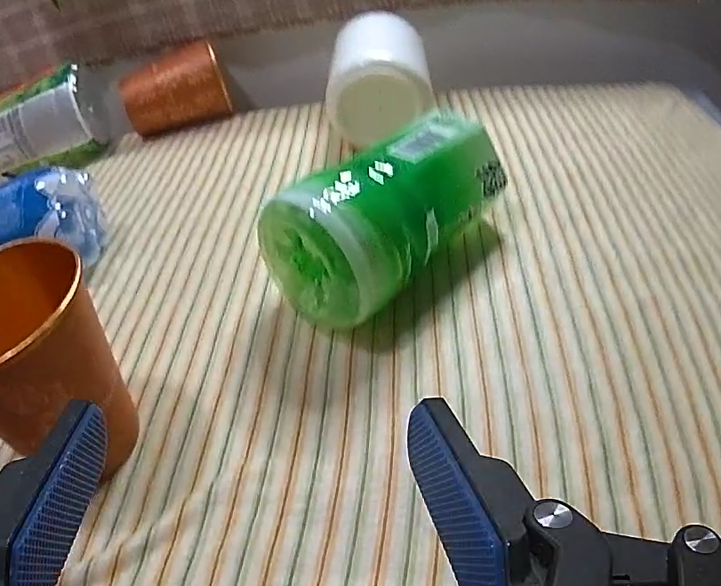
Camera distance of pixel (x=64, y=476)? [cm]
8.2 centimeters.
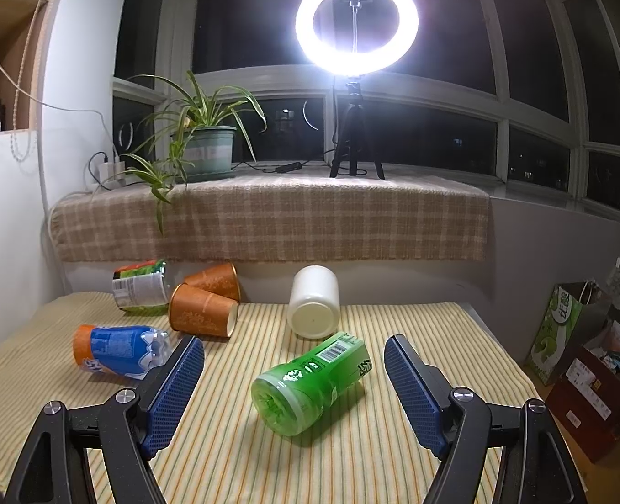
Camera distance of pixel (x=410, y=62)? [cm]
103.0 centimeters.
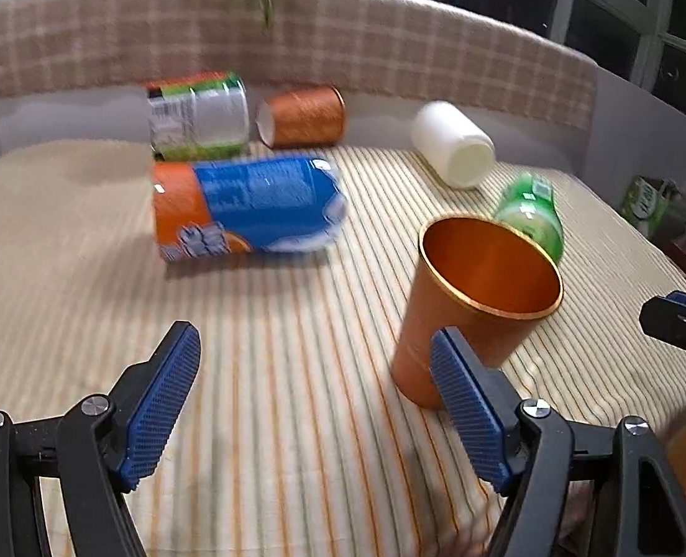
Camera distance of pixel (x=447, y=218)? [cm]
17.7 centimeters.
